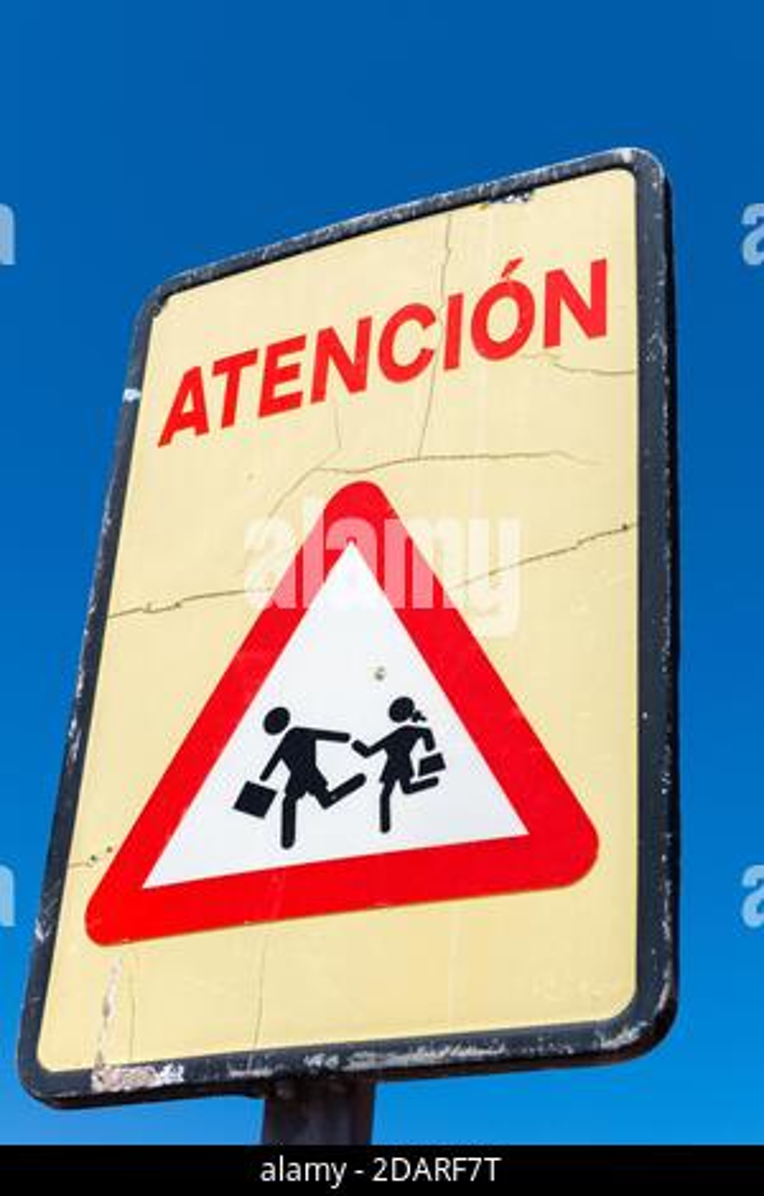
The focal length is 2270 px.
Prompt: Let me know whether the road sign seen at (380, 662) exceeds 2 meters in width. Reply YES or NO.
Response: NO

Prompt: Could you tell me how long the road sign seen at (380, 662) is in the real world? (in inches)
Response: 48.0 inches

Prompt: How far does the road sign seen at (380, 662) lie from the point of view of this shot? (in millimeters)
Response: 2971 millimeters

